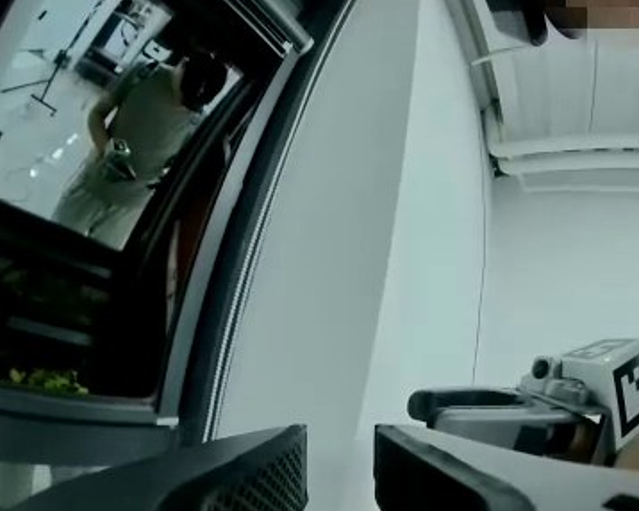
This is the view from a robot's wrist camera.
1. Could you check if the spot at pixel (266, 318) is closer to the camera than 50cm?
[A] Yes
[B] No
[A] Yes
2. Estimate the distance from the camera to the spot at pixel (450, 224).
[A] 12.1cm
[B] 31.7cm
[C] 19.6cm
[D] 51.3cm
[D] 51.3cm
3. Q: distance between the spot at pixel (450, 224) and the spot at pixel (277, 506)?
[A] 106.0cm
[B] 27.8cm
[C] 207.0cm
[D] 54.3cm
[D] 54.3cm
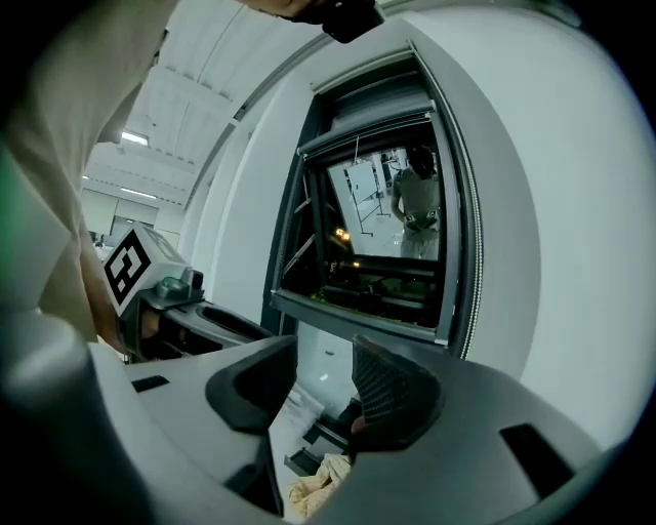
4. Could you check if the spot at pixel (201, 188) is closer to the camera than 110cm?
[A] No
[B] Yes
[A] No
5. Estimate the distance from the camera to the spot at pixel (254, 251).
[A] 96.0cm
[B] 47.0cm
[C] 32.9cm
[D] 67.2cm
[D] 67.2cm
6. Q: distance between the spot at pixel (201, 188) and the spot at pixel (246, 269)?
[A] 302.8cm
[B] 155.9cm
[A] 302.8cm
